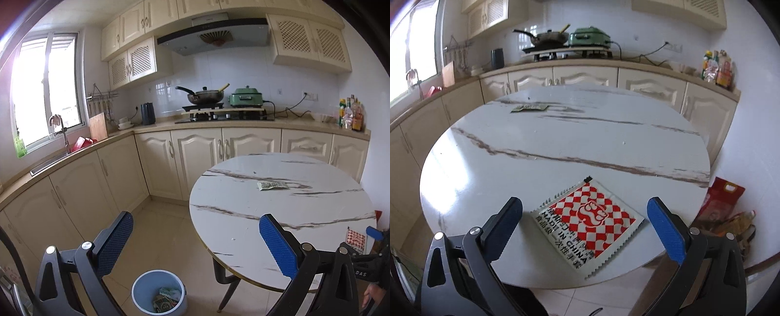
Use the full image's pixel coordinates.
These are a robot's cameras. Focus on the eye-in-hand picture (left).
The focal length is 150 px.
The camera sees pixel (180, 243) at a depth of 1021 mm.
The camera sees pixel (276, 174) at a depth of 408 mm.
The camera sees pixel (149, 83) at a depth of 1631 mm.
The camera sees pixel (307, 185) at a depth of 331 mm.
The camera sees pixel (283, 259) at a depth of 71 mm.
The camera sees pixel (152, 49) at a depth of 1127 mm.
